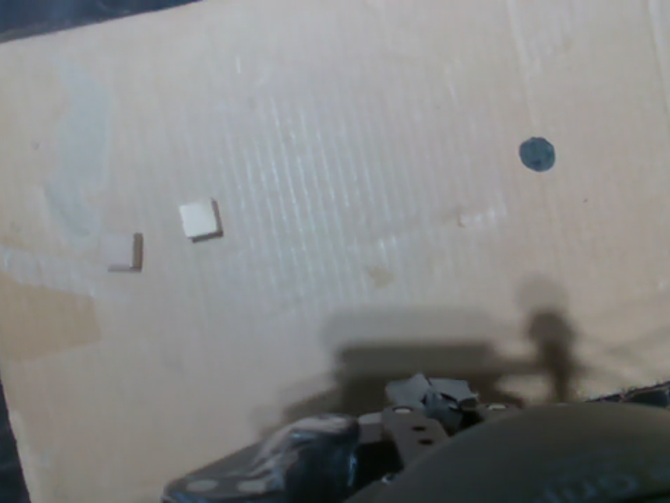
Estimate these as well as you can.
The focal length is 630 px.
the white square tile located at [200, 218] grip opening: 2.1 centimeters.
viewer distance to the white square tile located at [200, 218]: 35.3 centimeters.
